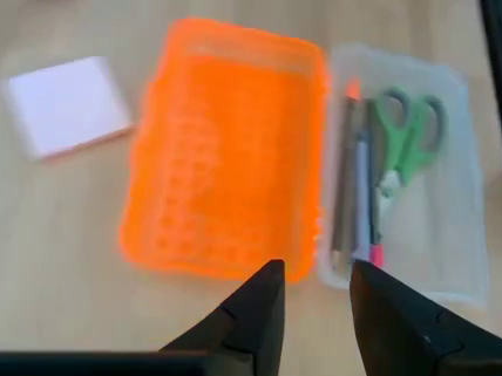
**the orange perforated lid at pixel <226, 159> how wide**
Close to 0.154 meters.

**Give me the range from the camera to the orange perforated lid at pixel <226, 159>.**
0.314 meters from the camera.

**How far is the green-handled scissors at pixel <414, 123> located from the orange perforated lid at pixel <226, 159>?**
The distance is about 0.179 meters.

